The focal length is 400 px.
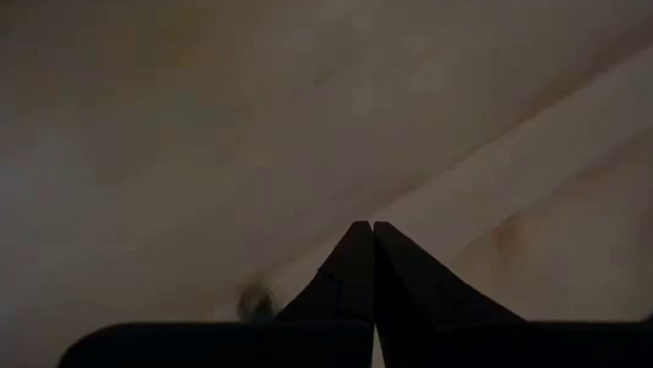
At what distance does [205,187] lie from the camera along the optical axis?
16.5 centimetres

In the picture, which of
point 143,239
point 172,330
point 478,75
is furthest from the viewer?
point 478,75

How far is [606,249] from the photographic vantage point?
0.273 m

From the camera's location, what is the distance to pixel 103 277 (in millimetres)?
162

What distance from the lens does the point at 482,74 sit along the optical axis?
0.196 m

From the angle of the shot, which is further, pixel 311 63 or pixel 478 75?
pixel 478 75

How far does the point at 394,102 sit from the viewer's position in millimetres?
184

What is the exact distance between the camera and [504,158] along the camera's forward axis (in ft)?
0.711

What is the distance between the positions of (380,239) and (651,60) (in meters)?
0.251

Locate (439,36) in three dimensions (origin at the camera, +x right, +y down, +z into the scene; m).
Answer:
(0.053, -0.069, 0.182)

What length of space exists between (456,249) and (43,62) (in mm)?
206

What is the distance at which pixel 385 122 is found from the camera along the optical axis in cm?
18.5

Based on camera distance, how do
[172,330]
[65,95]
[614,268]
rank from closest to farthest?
[172,330] < [65,95] < [614,268]

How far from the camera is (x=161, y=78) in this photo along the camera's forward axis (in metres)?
0.148

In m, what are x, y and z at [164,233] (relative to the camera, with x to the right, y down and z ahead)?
(-0.066, 0.020, 0.165)

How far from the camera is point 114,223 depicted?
15.7cm

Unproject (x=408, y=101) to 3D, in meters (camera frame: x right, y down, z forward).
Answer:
(0.039, -0.039, 0.186)

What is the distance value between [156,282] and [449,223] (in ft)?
0.483

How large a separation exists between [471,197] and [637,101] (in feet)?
0.438

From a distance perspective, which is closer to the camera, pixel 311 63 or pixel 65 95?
pixel 65 95

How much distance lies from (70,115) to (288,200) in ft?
0.290

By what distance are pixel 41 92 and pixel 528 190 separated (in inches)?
9.35

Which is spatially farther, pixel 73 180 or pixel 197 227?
pixel 197 227
